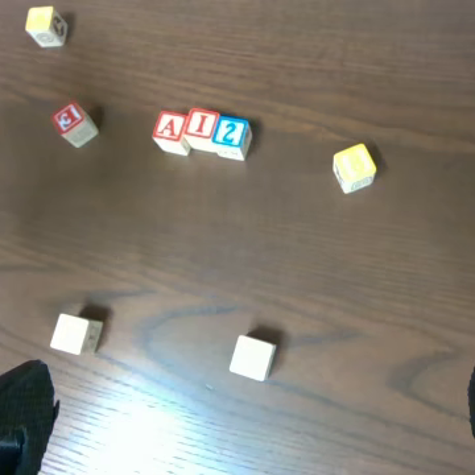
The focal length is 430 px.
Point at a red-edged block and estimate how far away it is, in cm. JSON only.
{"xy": [169, 131], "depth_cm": 42.0}
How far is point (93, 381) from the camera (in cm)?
40.1
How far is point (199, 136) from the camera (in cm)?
41.3
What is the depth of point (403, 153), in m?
0.409
